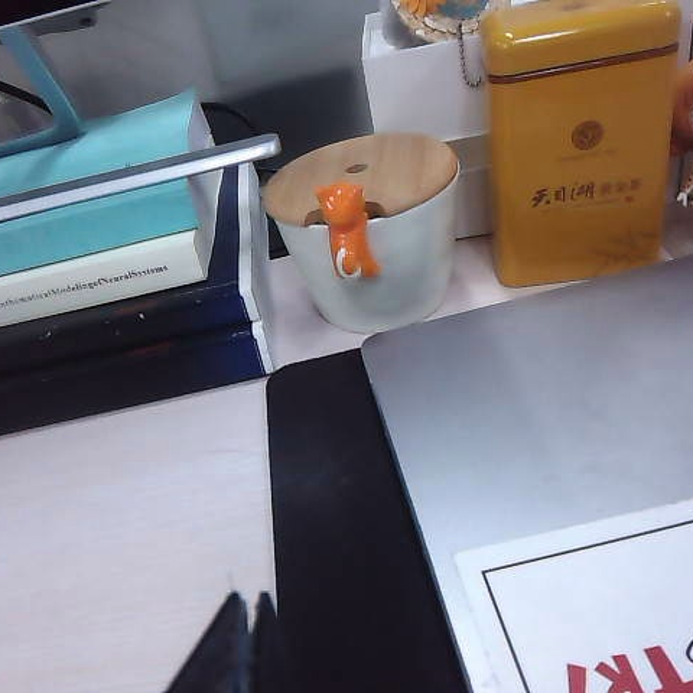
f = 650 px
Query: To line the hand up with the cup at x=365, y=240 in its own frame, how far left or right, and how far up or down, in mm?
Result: right by 28 mm; down by 39 mm
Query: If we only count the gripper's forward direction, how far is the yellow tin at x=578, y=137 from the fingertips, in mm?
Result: 265 mm
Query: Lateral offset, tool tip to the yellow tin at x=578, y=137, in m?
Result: right by 0.130 m
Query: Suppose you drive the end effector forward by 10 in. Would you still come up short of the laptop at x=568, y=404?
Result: no
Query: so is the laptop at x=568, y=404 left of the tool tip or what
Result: no
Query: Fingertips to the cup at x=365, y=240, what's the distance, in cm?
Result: 23.4 cm
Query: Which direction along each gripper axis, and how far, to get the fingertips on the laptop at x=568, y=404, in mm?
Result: right by 106 mm; down by 75 mm; forward by 150 mm
